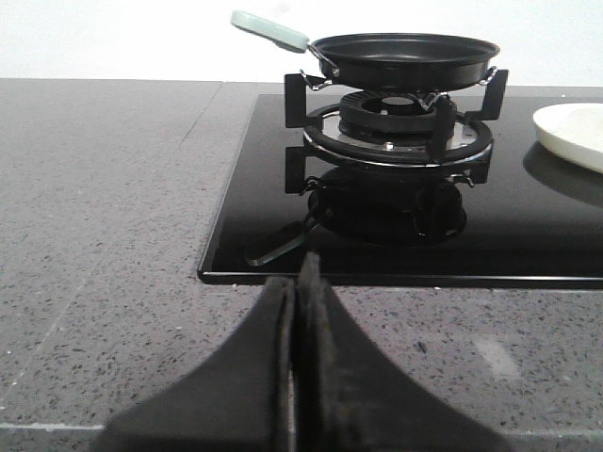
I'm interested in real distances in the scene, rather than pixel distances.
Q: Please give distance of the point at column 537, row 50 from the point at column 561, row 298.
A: About 570 mm, straight-line.
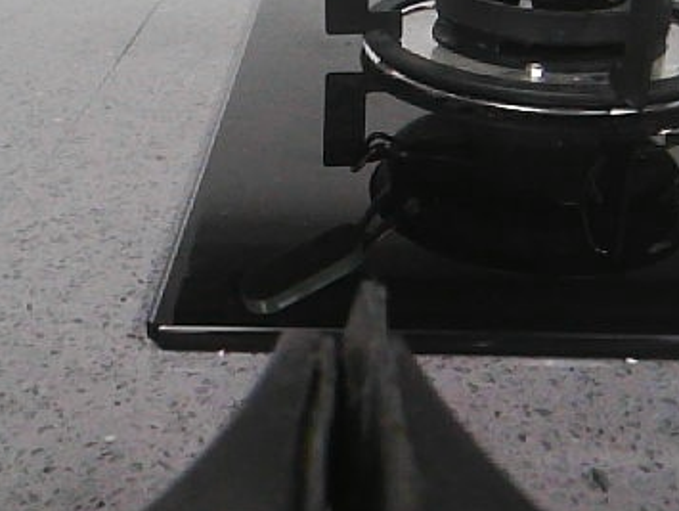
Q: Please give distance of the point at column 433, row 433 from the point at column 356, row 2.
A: About 355 mm, straight-line.
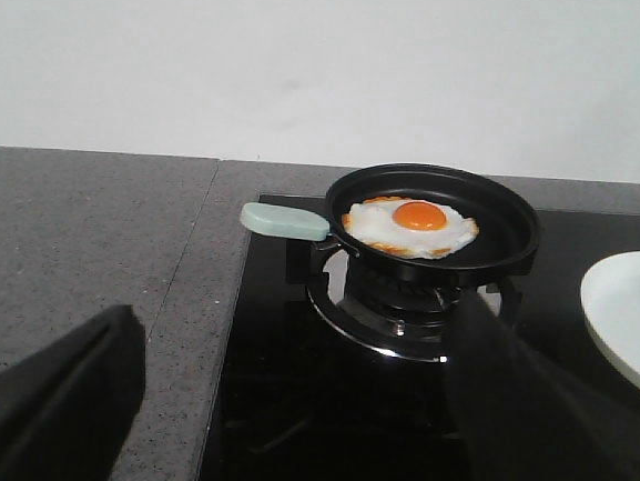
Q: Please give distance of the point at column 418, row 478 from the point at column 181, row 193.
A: About 410 mm, straight-line.
